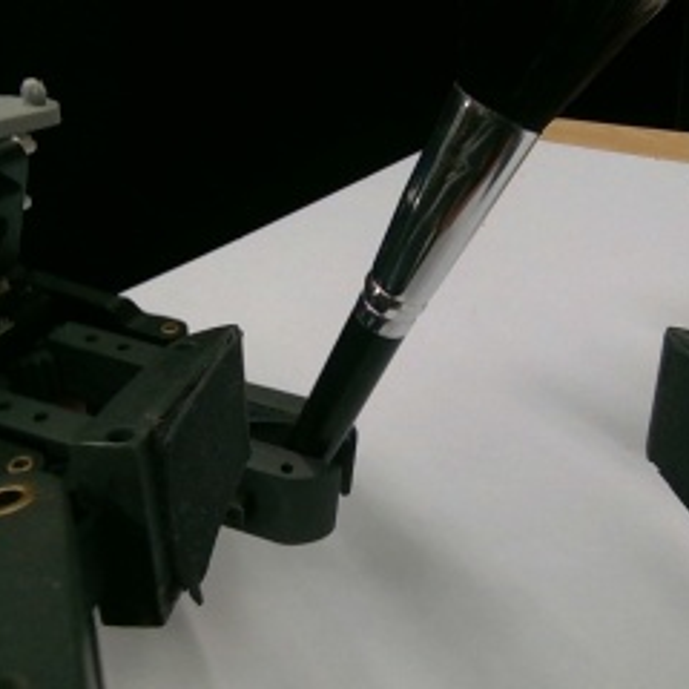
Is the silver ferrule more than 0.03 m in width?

No

